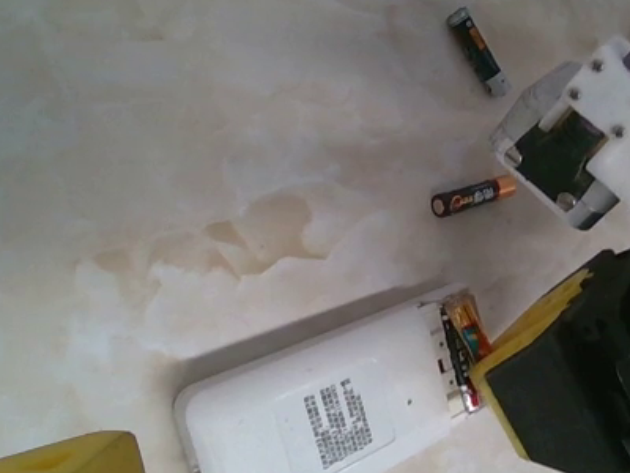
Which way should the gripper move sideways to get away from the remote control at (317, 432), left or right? right
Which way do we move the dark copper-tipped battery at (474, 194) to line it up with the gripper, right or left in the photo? left
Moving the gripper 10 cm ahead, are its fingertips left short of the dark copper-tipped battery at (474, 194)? yes
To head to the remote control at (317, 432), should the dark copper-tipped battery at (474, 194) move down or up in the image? down
